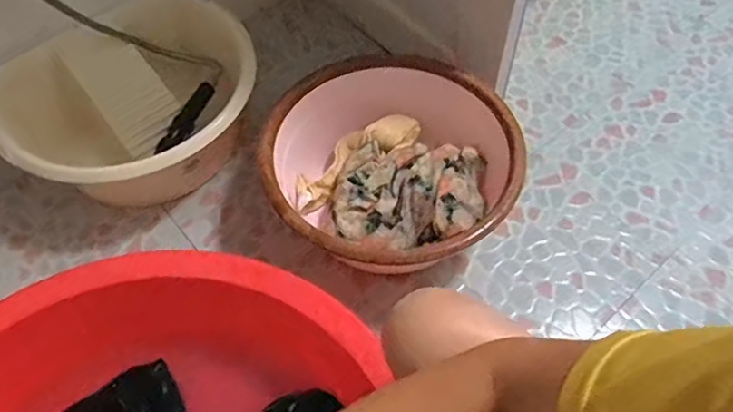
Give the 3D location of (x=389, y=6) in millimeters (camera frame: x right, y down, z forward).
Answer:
(49, -419, 1195)

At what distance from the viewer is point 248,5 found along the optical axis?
117.8 centimetres

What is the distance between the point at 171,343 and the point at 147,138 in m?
0.40

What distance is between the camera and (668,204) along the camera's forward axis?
1.02m

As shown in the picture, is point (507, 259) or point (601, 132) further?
point (601, 132)

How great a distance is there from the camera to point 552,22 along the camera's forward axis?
1.28m

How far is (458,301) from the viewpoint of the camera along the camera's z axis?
0.46m

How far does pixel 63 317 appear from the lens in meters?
0.77

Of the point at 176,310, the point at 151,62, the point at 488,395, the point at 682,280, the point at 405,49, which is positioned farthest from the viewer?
the point at 405,49

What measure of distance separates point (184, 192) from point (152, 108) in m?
0.17

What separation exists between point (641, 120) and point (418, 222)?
55.2cm

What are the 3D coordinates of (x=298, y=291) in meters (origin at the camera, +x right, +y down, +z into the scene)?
(-0.088, 0.111, 0.733)

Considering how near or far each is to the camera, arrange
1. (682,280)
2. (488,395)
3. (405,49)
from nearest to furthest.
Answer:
(488,395), (682,280), (405,49)

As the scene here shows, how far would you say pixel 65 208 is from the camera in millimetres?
1001

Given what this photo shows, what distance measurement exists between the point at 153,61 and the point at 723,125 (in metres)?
1.11

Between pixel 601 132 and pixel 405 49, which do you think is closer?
pixel 601 132

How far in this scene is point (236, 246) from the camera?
98.4 centimetres

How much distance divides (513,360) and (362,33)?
103.2 cm

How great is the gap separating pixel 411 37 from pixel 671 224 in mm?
628

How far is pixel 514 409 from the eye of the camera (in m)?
0.34

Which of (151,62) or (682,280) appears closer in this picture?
(682,280)

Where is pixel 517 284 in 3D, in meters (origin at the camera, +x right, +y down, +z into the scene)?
(0.247, 0.129, 0.929)

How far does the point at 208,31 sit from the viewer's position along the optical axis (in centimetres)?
105.1
